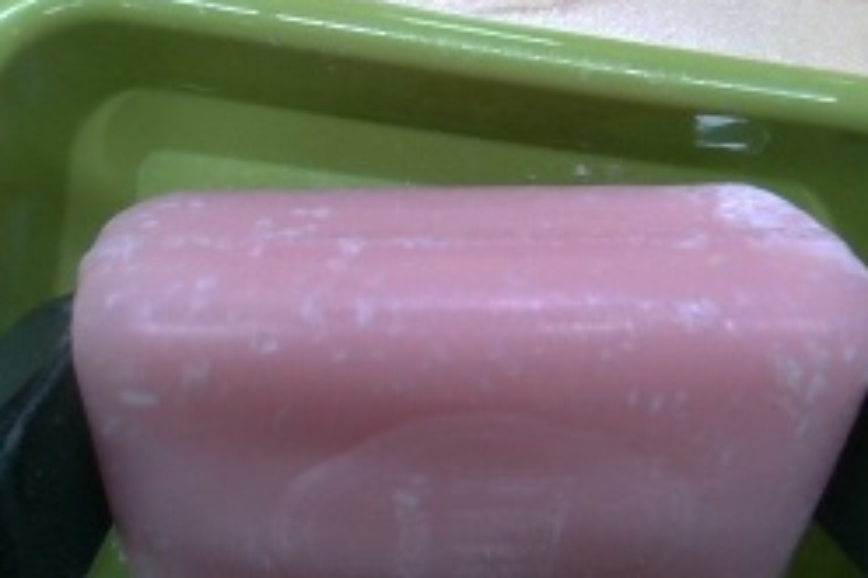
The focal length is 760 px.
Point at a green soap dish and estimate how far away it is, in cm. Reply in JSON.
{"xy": [134, 82], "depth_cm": 10.0}
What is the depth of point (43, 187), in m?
0.10
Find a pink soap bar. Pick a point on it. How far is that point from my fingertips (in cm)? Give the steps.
Where the fingertips would meet: at (468, 341), depth: about 11.2 cm
Pink soap bar: at (474, 408), depth: about 6.4 cm
Forward = object depth - fingertip depth = 6.4 - 11.2 = -4.8 cm
Right of the fingertips: about -0.3 cm
Down from the fingertips: about 0.3 cm
Total distance = sqrt(forward^2 + right^2 + down^2) = sqrt((-4.8)^2 + (-0.3)^2 + 0.3^2) = 4.8 cm
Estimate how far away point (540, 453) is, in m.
0.07
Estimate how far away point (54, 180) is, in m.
0.10
